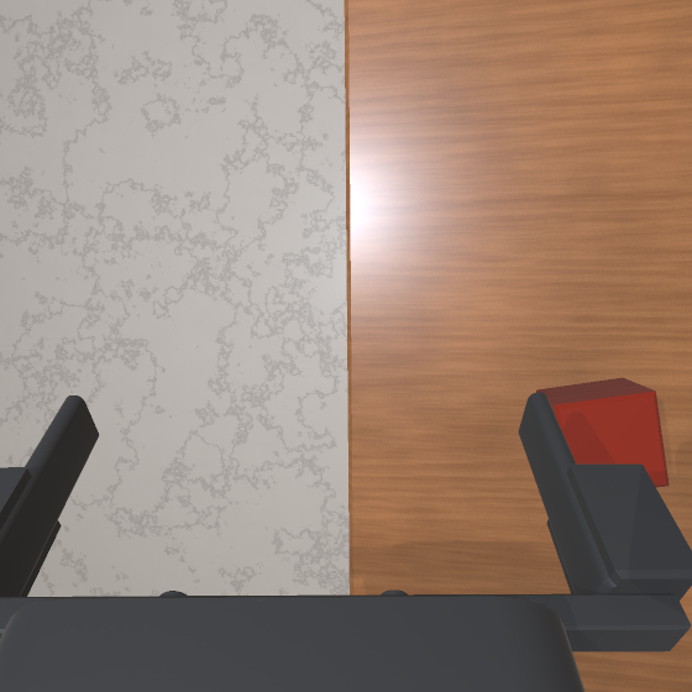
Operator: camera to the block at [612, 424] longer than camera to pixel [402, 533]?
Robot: No.
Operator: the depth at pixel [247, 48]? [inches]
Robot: Approx. 39 in.
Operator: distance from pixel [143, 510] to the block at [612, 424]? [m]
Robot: Approx. 1.11 m.
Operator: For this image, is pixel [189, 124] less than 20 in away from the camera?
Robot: No.
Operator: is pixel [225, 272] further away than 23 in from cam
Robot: Yes.
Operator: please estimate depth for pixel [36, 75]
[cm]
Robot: Approx. 105 cm.
